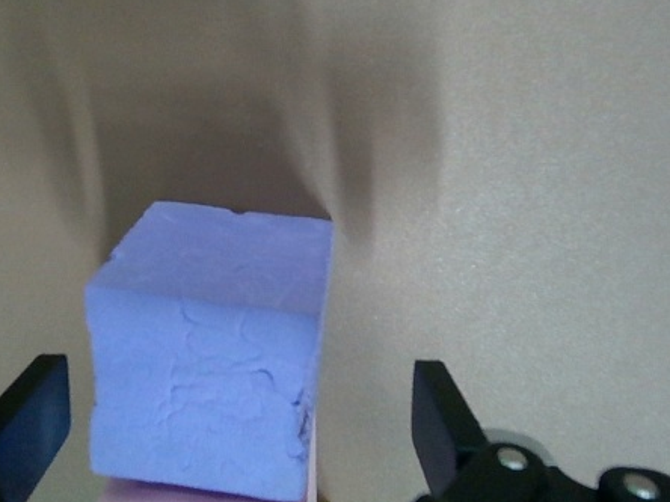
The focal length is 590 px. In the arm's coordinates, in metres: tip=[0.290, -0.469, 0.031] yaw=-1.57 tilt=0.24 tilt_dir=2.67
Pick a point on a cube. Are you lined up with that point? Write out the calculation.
Cube: at (210, 371)
Where the gripper would land: (242, 390)
Gap right in the image ≈ -0.005 m
Gap up in the image ≈ 0.019 m
Image right, in the arm's axes = (cos(yaw), sin(yaw)) = (cos(-1.57), sin(-1.57)) = (0.001, -1.000)
Image up, in the arm's axes = (-sin(yaw), cos(yaw)) = (1.000, 0.001)
Move = gap right × image right + gap up × image up = -0.005 × (0.001, -1.000) + 0.019 × (1.000, 0.001) = (0.019, 0.005) m
Goal = tip + move = (0.290, -0.469) + (0.019, 0.005) = (0.309, -0.464) m
Distance to move = √(0.019² + 0.005²) = 0.01965 m
Lined up (within 0.02 m)? 0.01965 < 0.02, so yes
